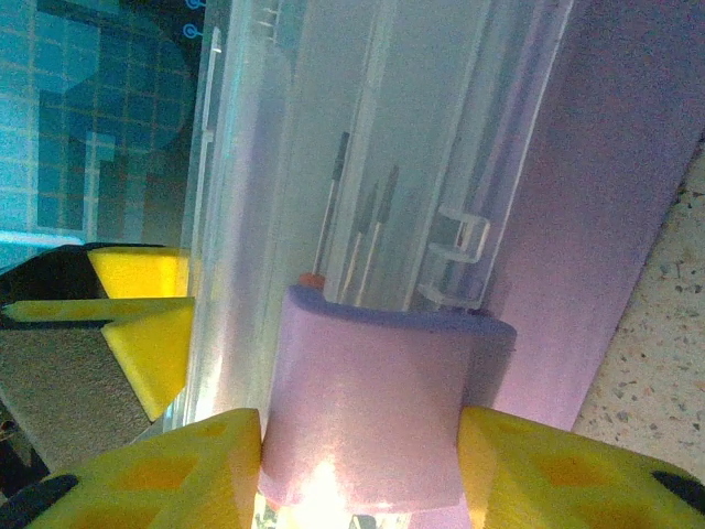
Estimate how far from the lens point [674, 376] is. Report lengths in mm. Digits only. 123
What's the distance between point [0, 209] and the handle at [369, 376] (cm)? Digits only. 66.5
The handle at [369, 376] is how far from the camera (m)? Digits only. 0.083
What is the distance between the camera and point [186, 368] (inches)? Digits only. 5.5
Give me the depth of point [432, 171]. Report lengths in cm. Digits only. 9.1
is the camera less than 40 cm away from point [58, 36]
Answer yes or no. No.
